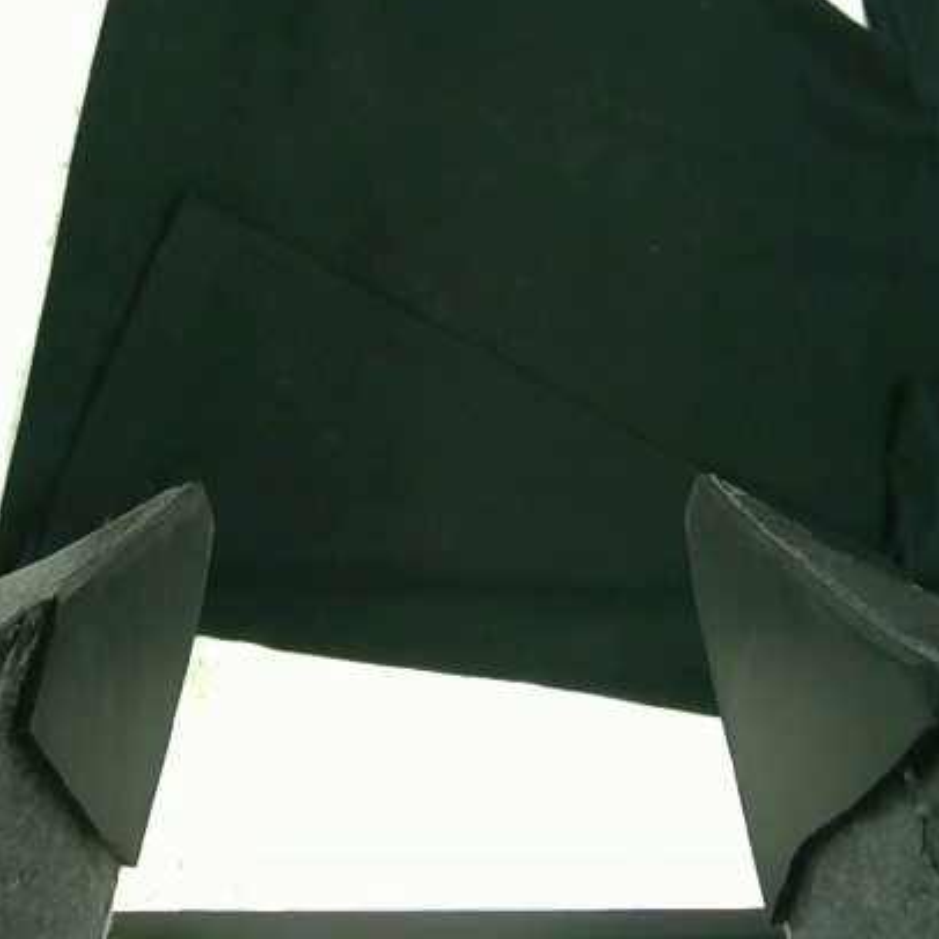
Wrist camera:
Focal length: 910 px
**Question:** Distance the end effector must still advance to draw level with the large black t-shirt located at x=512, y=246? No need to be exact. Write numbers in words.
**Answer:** Twenty-two centimetres

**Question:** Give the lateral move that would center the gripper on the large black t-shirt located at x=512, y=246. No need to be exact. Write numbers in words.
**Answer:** Right by three centimetres

